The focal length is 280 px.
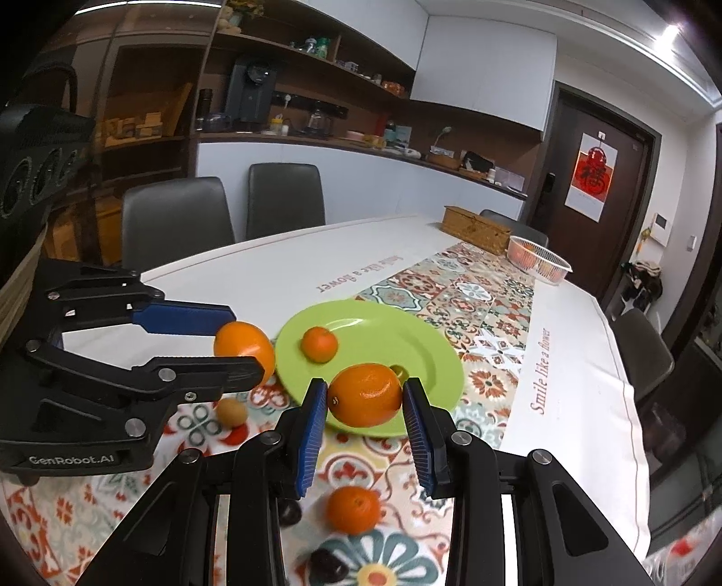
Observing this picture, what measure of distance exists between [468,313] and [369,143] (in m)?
1.874

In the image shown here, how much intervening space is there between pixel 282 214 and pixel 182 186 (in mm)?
451

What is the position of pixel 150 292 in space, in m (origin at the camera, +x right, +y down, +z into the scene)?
(-0.113, -0.010, 0.114)

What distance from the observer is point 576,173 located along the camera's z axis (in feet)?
5.011

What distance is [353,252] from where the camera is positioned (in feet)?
2.045

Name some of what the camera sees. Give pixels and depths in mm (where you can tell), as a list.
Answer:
- dark fruit [328,564]
- tangerine [353,510]: 153 mm

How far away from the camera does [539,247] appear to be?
93.8cm

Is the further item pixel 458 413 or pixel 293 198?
pixel 293 198

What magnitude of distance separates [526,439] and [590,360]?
337 millimetres

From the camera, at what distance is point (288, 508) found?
15.2 cm

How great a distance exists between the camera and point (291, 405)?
255mm

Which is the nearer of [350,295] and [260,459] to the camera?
[260,459]

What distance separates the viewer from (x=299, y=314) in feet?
1.141

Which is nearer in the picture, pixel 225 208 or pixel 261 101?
pixel 225 208

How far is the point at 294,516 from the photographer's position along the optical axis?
0.150 meters

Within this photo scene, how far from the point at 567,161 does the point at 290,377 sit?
2450mm

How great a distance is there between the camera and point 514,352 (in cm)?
40.8

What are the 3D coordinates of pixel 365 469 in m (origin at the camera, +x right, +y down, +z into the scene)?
(0.000, 0.137, 0.212)
